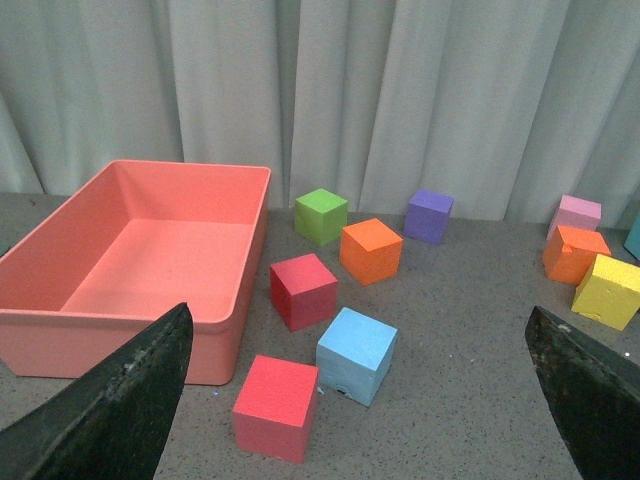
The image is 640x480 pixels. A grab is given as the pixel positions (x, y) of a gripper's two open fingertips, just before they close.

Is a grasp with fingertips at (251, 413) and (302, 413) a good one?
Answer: No

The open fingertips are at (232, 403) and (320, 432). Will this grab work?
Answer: Yes

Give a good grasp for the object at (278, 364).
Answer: [[230, 415], [322, 410]]

